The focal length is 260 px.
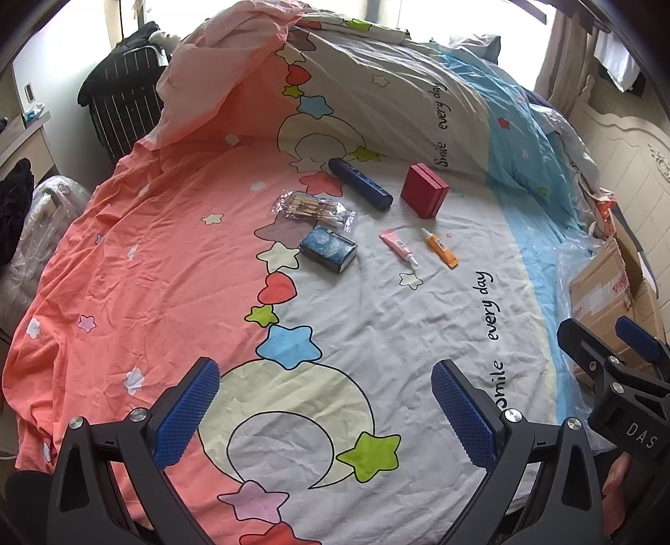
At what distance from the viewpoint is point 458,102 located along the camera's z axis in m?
0.381

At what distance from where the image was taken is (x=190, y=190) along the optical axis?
15.49 inches

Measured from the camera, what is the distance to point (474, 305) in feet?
1.054

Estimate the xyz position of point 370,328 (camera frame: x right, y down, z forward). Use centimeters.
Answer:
(5.2, 4.7, 29.4)

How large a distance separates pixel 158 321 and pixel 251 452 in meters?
0.192

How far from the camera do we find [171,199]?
15.04 inches

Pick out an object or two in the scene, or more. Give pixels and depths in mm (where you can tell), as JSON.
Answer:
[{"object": "orange tube", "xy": [440, 248], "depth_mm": 359}, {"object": "blue patterned box", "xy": [328, 248], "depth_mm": 325}, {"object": "open cardboard box", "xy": [603, 289]}, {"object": "red box", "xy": [424, 191], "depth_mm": 375}, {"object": "dark blue bottle", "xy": [360, 183], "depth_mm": 401}, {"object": "pink tube", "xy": [398, 246], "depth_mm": 353}]

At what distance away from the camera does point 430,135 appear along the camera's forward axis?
426 mm

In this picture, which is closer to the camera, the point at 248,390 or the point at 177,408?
the point at 177,408

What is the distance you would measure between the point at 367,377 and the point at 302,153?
442 millimetres

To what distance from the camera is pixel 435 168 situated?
503 mm

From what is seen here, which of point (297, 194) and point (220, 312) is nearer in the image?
point (220, 312)

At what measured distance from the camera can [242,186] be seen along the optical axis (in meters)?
0.416

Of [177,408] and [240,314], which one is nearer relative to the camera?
[177,408]

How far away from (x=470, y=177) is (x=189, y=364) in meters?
0.651

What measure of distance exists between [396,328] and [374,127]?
0.388 m

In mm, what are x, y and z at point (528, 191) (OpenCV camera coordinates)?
(532, -251, 487)

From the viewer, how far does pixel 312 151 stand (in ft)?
1.602
